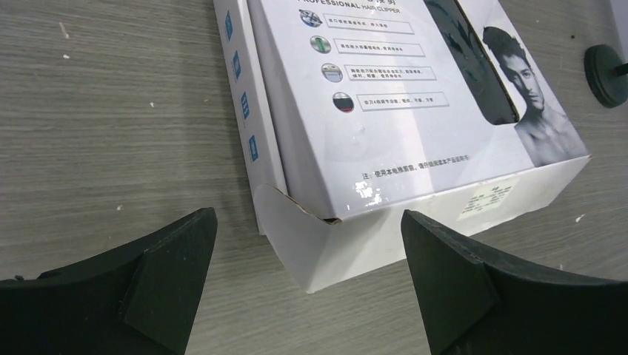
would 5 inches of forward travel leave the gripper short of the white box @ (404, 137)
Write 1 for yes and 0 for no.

0

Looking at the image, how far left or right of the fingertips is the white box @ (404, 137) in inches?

2.2 right

